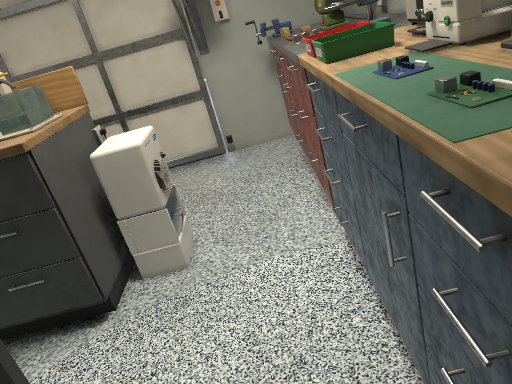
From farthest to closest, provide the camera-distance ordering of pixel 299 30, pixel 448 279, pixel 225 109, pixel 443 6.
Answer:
pixel 225 109
pixel 299 30
pixel 443 6
pixel 448 279

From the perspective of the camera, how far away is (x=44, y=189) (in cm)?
168.6

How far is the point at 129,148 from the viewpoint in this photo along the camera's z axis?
193.3 cm

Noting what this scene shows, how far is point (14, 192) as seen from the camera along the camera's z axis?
168.4 centimetres

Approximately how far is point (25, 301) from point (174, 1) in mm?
2250

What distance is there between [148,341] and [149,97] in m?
2.446

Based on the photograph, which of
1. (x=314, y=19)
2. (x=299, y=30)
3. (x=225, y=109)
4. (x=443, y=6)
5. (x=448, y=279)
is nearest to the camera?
(x=448, y=279)

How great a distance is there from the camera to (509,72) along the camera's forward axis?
29.58 inches

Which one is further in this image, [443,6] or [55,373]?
[55,373]

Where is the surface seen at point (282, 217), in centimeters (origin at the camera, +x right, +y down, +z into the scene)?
(15.6, 15.0, 244.3)

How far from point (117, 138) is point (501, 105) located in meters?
1.864

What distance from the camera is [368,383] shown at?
1292 millimetres

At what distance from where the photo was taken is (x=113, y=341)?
5.933 ft

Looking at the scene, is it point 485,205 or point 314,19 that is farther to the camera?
point 314,19

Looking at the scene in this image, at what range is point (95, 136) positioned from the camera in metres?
2.280

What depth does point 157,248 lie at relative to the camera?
215.0 centimetres

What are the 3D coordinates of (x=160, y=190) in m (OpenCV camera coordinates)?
(-0.471, -0.007, 2.044)

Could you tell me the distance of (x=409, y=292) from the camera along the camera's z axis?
3.343 ft

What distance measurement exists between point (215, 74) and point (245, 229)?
175.6 centimetres

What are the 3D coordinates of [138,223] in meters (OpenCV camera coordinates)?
(-0.591, 0.158, 2.085)

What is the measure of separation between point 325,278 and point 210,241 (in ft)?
2.701

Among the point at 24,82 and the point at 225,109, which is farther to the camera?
the point at 225,109

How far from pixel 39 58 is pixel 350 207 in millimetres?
3121
